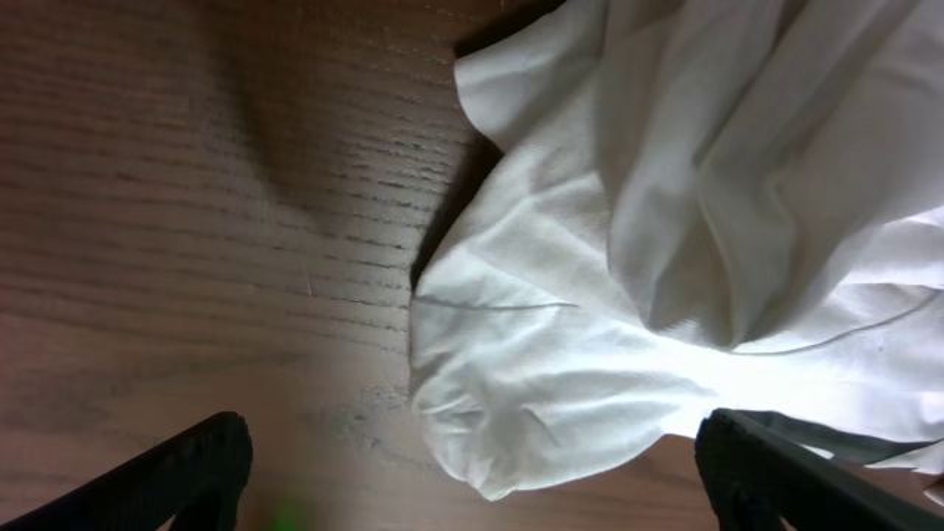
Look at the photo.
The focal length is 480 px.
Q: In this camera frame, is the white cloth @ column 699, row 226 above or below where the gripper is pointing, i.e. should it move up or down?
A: Up
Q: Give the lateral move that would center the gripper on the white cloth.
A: Right by 1.7in
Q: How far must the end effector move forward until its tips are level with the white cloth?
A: About 0.5in
